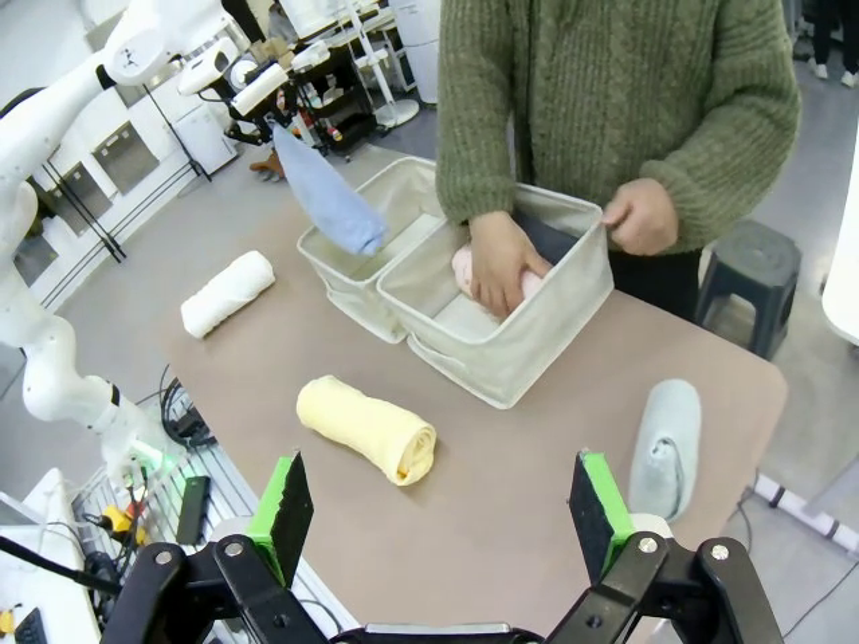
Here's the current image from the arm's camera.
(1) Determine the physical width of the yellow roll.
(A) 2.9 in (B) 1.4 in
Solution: A
